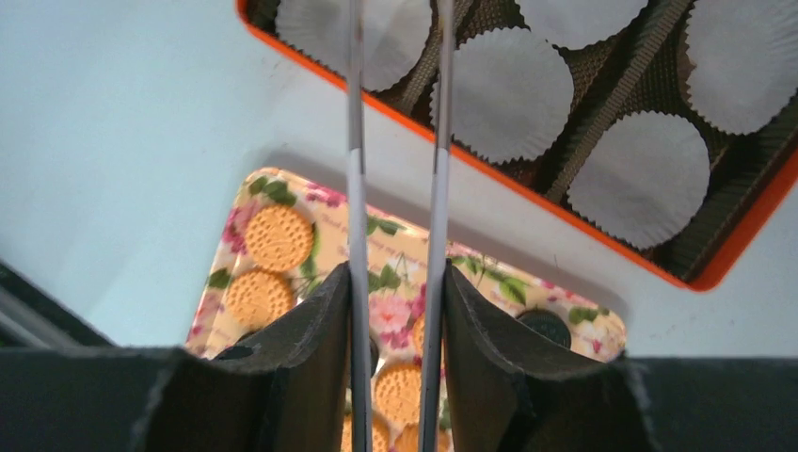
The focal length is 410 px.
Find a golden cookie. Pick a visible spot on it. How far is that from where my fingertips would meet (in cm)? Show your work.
Where the fingertips would meet: pixel (397, 272), depth: about 14.9 cm
Golden cookie: pixel (278, 235), depth: about 28.7 cm
Ahead = object depth - fingertip depth = 28.7 - 14.9 = 13.8 cm
Right of the fingertips: about -8.6 cm
Down from the fingertips: about -1.0 cm
Straight-line distance = sqrt(ahead^2 + right^2 + down^2) = sqrt(13.8^2 + (-8.6)^2 + (-1.0)^2) = 16.3 cm
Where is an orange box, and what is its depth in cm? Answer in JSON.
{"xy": [772, 197], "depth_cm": 23.0}
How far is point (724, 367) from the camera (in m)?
0.034
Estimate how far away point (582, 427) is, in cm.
4.2
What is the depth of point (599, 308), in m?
0.288
